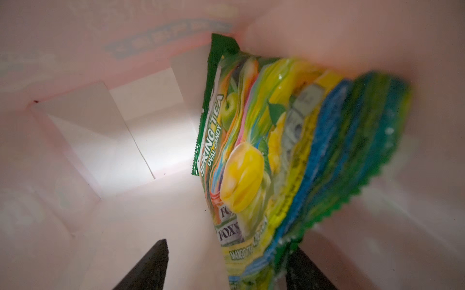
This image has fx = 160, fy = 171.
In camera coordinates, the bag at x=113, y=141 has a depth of 19.3cm.
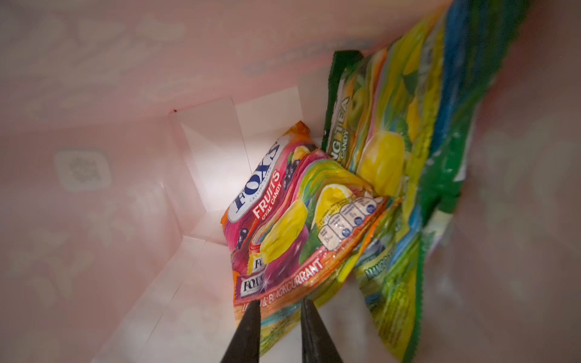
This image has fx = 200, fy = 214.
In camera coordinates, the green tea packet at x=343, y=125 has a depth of 15.3cm.
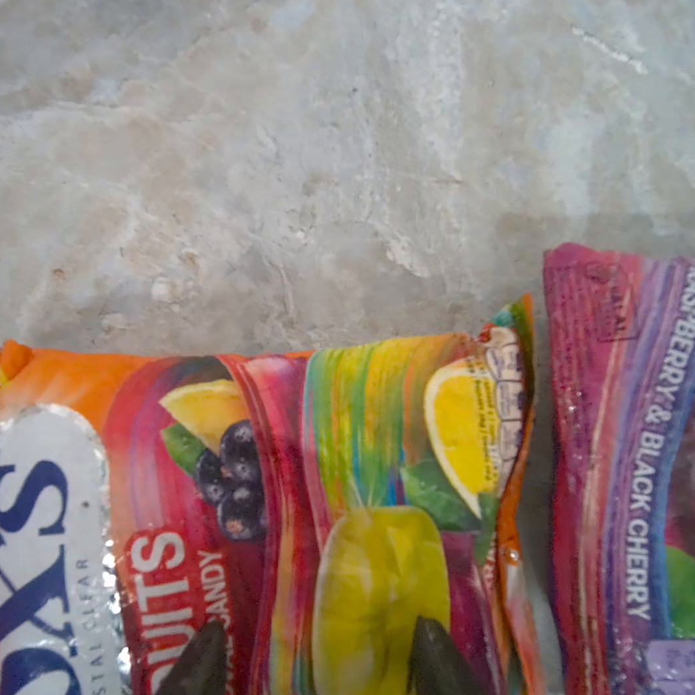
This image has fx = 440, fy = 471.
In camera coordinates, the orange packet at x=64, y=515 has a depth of 9.3cm.
